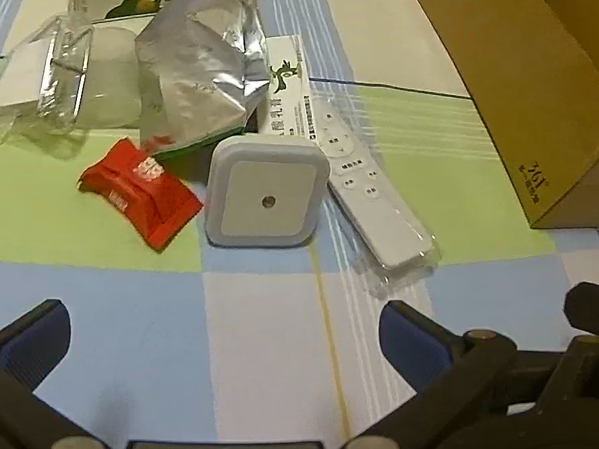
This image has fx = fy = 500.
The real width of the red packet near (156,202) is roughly 1.4 inches.
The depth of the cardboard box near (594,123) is 11.3 inches.
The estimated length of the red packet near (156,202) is 2.5 inches.
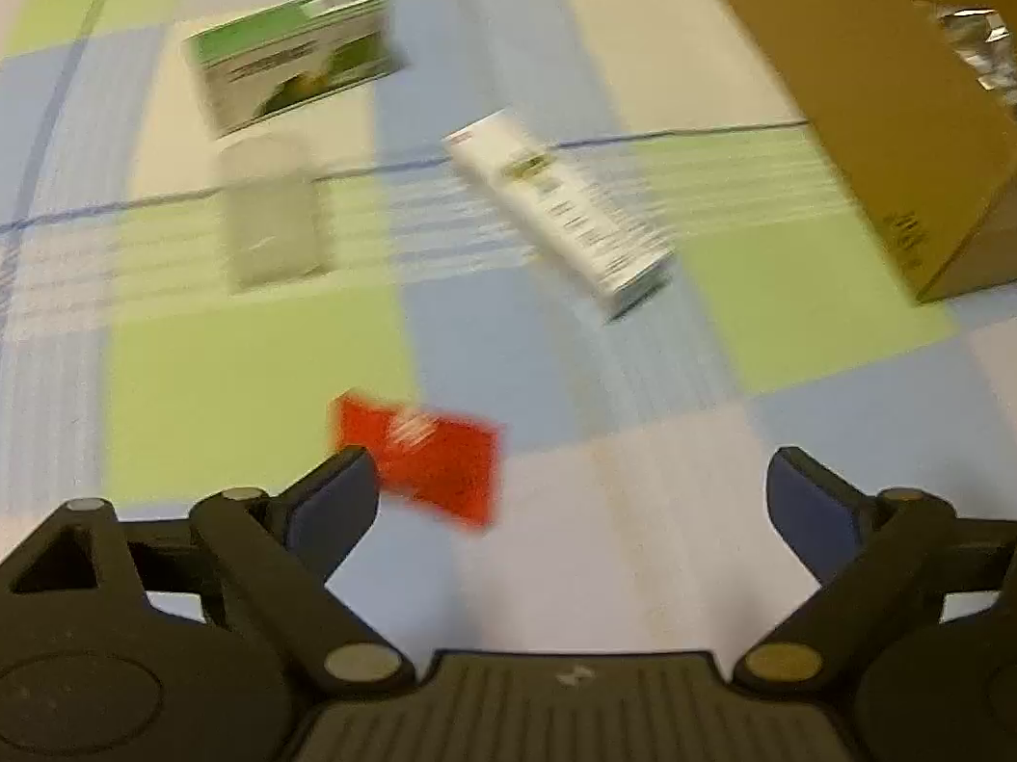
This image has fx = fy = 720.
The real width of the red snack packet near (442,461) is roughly 1.4 inches.
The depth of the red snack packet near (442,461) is 10.8 inches.
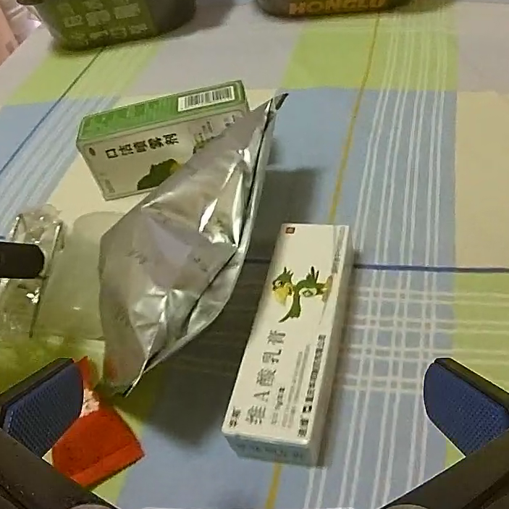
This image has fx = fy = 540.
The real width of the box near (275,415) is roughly 1.6 inches.
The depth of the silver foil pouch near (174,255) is 10.0 inches.
